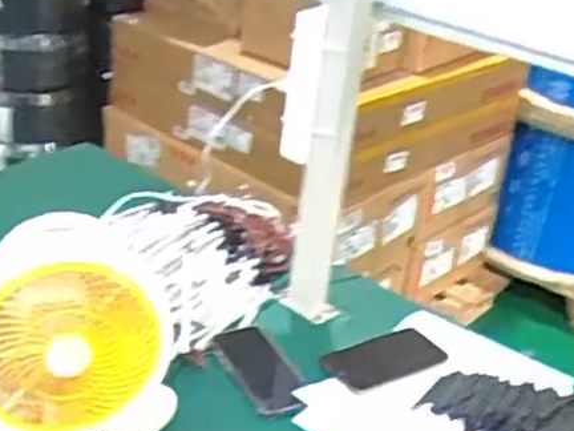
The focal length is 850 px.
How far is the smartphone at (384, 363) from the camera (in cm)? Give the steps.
Edge pixels: (333, 376), (432, 342)
Real size across the line of sight: about 13.1 cm
Size in the image = sqrt((432 - 333)^2 + (376 - 342)^2) = 105 px
Depth = focal length * real size / size in the image = 850 * 13.1 / 105 = 106.0 cm
